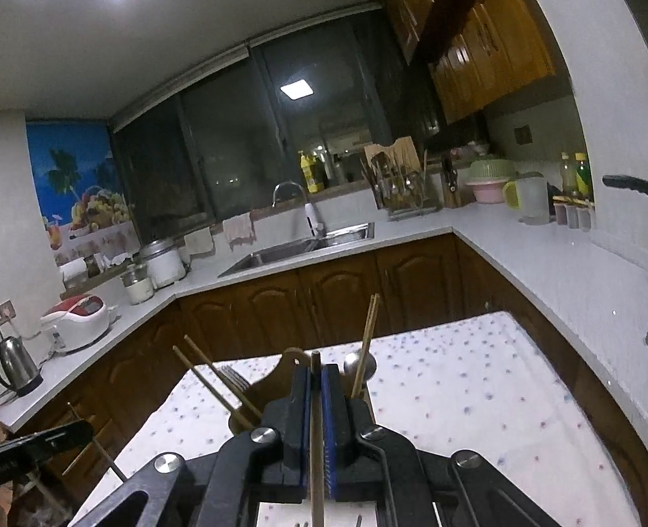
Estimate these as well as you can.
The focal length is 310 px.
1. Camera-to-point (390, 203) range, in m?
roughly 1.60 m
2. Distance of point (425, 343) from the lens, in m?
roughly 0.57 m
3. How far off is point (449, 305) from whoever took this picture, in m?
roughly 1.32 m
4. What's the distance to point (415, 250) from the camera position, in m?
roughly 1.28 m
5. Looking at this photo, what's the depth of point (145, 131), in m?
roughly 2.05 m
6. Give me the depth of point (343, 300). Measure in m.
roughly 1.40 m
